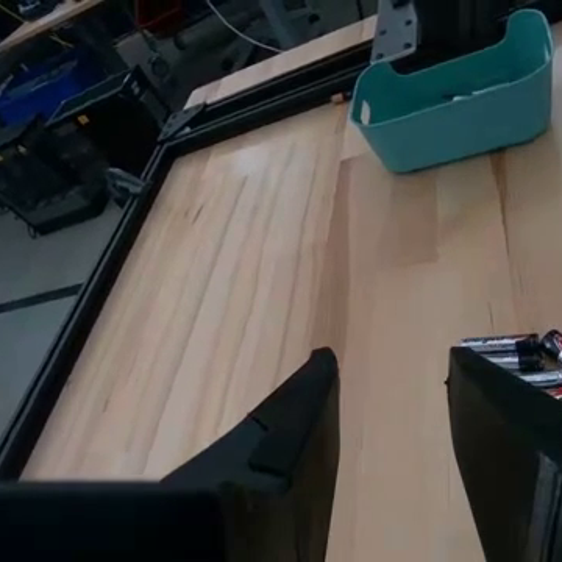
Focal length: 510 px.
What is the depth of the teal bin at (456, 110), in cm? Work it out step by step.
True span ≈ 13.6 cm
Edge pixels: (364, 134), (550, 66)
Span in pixels = √((550 - 364)² + (134 - 66)²) = 198 px
Distance = focal length × true span / span in pixels = 510 × 13.6 / 198 = 35.0 cm
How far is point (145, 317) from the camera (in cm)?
46.1
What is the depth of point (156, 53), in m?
3.502
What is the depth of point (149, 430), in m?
0.372
